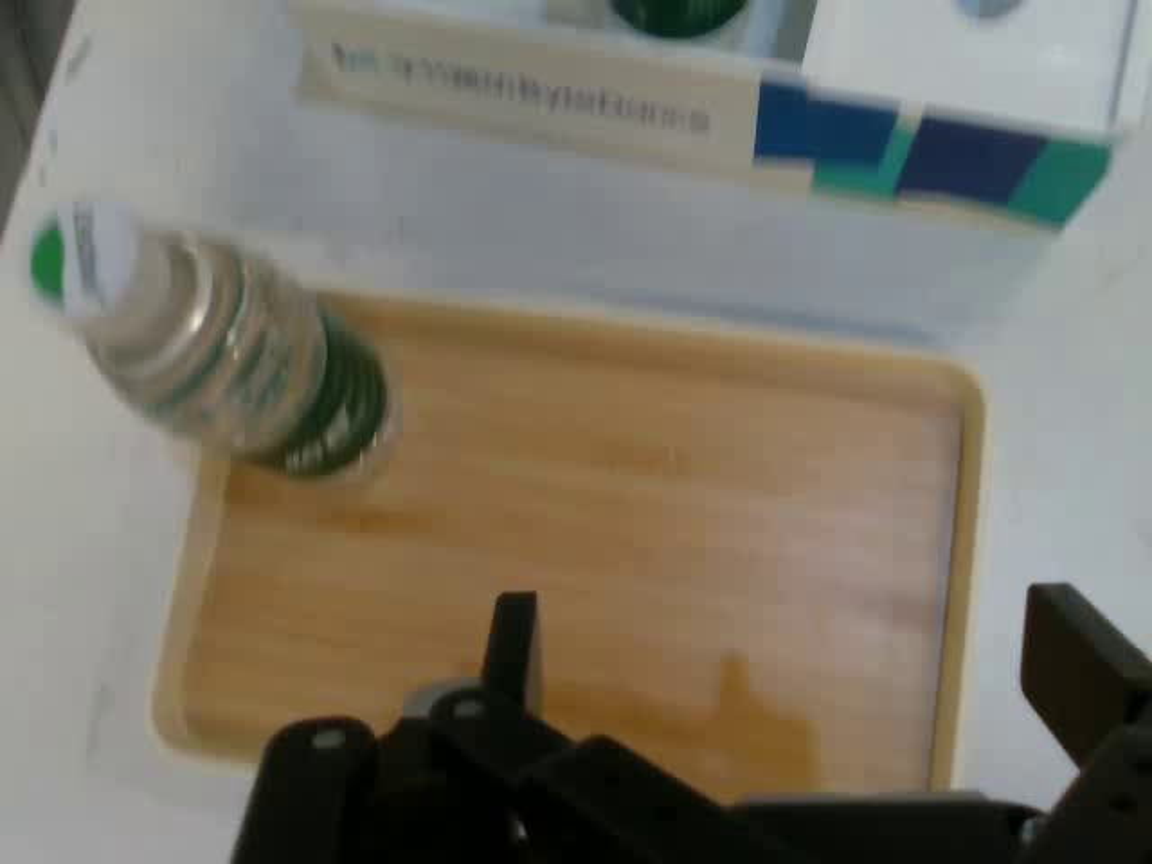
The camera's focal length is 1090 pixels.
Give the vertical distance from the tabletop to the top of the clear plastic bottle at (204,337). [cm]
19.1
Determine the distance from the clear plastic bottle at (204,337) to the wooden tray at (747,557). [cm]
21.9
